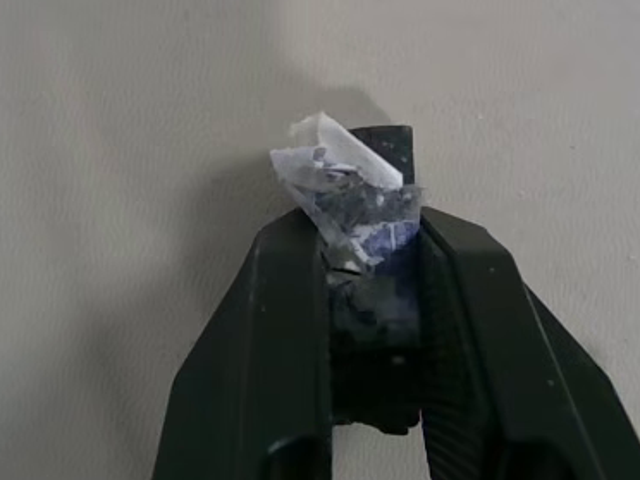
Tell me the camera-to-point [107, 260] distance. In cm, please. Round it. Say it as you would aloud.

Ten centimetres.

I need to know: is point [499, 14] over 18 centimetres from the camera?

No.

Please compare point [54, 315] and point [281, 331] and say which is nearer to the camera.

Point [281, 331].

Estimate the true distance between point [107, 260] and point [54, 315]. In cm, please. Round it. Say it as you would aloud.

One centimetre.

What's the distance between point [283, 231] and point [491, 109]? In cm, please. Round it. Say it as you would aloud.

Five centimetres.

